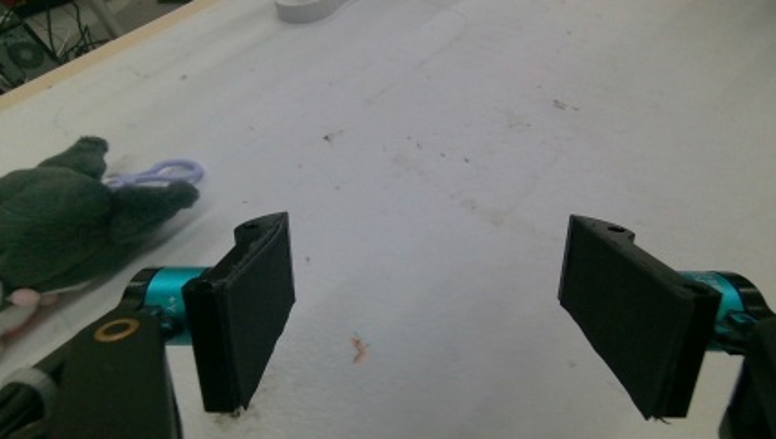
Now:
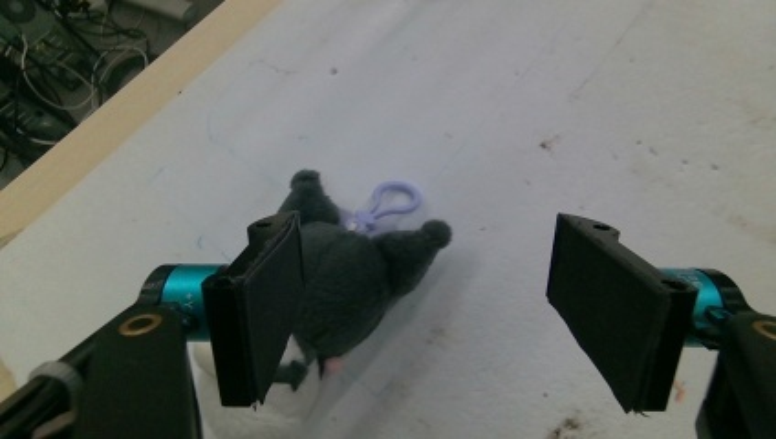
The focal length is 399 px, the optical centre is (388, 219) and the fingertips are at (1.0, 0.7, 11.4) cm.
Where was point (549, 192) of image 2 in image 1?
[315, 175]
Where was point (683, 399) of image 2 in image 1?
[363, 364]
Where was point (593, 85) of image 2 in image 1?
[389, 93]
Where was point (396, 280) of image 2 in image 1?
[113, 223]
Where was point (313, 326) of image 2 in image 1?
out of view
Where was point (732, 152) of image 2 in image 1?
[485, 149]
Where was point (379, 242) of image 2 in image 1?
[116, 191]
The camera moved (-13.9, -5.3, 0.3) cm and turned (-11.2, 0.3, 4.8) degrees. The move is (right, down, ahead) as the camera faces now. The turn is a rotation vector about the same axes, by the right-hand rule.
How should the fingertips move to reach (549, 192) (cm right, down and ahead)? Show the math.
Same point in image 1: (315, 175)
Lens distortion: small
Corrected for the turn = (315, 175) rotated by (11.2, -0.3, -4.8) degrees = (303, 100)
Shift in x = 303 - 549 = -246 px
Pixels from centre = 303 - 388 = -85 px
Depth = (focal length * move right - pixels from centre * move ahead) / shift = (399 * (-13.9) - (-85) * 0.3) / (-246) = (-5546.1 - (-25.5)) / (-246) = -5520.6 / (-246) = 22.4 cm
Right of the camera = (x - centre x) * depth / focal length = (549 - 388) * 22.4 / 399 = 9.0 cm
Down from the camera = (y - centre y) * depth / focal length = (192 - 219) * 22.4 / 399 = -1.5 cm
Offset = (right, down, depth) - fingertips = (9.0, -1.5, 22.4) - (1.0, 0.7, 11.4) = (8.0, -2.2, 11.0) cm
Between the fingers? no
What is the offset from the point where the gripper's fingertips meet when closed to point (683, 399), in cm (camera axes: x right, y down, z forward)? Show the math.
Same point in image 1: (363, 364)
Lens distortion: small
Corrected for the turn = (363, 364) rotated by (11.2, -0.3, -4.8) degrees = (371, 282)
Shift in x = 371 - 683 = -312 px
Pixels from centre = 371 - 388 = -17 px
Depth = (focal length * move right - pixels from centre * move ahead) / shift = (399 * (-13.9) - (-17) * 0.3) / (-312) = (-5546.1 - (-5.1)) / (-312) = -5541 / (-312) = 17.8 cm
Right of the camera ≈ 13.3 cm
Down from the camera ≈ 8.1 cm
Offset = (right, down, depth) - fingertips = (13.3, 8.1, 17.8) - (1.0, 0.7, 11.4) = (12.3, 7.4, 6.4) cm
Between the fingers? no
